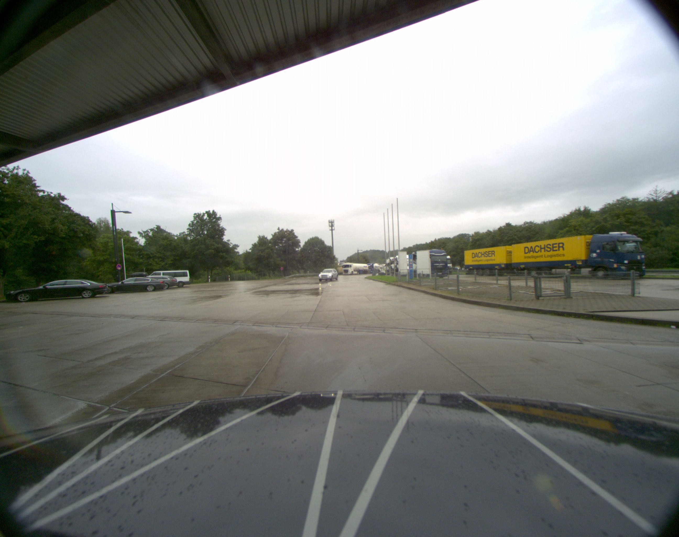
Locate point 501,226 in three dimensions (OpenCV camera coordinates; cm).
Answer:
(3693, -1028, 5470)

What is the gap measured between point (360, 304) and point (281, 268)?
157 ft

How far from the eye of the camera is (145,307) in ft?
39.7

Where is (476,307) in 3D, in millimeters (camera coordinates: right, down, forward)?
(5270, 1405, 9264)

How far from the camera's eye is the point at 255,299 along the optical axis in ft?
46.1

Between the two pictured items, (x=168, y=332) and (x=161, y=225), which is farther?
(x=161, y=225)

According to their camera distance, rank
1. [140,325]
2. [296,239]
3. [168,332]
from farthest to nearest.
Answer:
[296,239] > [140,325] > [168,332]

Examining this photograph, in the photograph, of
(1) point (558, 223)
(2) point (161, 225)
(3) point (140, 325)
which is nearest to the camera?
(3) point (140, 325)

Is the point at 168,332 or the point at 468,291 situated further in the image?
the point at 468,291

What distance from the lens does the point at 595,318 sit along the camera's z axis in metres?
6.26

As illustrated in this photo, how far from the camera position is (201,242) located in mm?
39944

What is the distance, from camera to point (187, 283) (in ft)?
93.2

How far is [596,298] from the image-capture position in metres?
9.09

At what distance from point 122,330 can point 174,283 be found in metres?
21.4

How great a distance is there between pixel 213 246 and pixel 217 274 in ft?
60.1

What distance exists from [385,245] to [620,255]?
2346 centimetres

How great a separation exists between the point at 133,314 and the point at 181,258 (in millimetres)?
40633

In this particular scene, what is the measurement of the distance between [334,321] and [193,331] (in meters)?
4.11

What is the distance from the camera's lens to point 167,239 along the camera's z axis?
39683 mm

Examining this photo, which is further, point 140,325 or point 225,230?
point 225,230

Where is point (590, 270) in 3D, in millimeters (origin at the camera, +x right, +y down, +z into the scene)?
(22301, -85, 21321)

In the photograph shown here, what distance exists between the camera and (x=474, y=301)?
32.5ft

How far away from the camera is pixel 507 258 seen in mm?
30166
